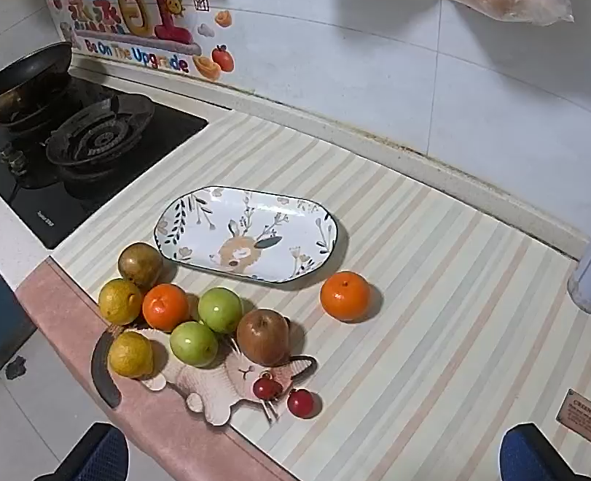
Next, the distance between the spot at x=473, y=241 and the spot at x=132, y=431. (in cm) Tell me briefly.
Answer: The spot at x=473, y=241 and the spot at x=132, y=431 are 54.0 cm apart.
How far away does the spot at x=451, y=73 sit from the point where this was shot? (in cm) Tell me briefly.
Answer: The distance from the camera to the spot at x=451, y=73 is 56.6 cm.
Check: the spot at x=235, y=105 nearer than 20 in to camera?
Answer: No
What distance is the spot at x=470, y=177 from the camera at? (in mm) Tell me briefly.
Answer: The range from the camera to the spot at x=470, y=177 is 661 mm.
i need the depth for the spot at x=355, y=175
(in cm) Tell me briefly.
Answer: The spot at x=355, y=175 sits 74.9 cm from the camera.
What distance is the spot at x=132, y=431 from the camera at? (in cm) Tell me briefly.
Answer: From where the picture was taken, the spot at x=132, y=431 is about 50.0 cm away.
